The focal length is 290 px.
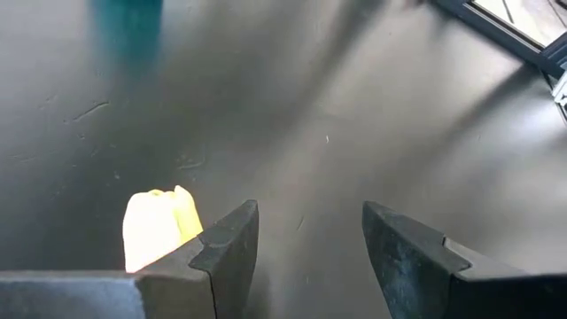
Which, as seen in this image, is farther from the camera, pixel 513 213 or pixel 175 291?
pixel 513 213

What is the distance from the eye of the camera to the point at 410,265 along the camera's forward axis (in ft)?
0.239

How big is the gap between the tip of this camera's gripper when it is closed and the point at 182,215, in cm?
5.9

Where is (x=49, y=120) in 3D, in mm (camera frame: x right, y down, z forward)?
(-131, -23, 156)

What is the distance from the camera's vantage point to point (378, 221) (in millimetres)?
90

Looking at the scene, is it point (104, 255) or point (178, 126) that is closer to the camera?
point (104, 255)

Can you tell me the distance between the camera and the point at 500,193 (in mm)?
283

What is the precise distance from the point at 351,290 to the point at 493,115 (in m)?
0.332

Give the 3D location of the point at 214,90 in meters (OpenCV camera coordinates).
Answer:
(-0.053, -0.053, 0.213)

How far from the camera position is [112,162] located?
158mm

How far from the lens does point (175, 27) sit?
233mm

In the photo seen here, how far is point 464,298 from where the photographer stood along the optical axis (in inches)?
2.16

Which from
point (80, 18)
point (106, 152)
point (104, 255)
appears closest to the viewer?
point (104, 255)

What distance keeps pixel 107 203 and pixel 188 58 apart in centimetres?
12.5

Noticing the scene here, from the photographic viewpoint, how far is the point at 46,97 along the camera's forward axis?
0.163m

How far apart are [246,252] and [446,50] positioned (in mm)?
467

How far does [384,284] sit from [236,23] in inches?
10.05

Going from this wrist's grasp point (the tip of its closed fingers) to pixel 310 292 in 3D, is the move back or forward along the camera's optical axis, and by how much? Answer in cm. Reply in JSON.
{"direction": "forward", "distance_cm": 5.2}

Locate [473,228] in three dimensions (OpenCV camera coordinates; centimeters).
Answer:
(16.0, 5.6, 24.2)

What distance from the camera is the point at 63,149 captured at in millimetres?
151

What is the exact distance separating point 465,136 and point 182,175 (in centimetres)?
30.0

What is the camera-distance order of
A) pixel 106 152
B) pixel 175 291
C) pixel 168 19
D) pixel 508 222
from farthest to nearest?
pixel 508 222 → pixel 168 19 → pixel 106 152 → pixel 175 291

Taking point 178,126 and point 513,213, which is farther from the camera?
point 513,213

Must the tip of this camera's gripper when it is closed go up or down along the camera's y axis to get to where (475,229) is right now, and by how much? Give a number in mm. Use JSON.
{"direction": "down", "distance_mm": 38}

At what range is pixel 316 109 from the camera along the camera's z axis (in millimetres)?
245

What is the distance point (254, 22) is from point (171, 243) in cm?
23.4

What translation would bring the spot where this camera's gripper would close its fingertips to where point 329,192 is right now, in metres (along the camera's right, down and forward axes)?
(0.020, 0.003, 0.094)
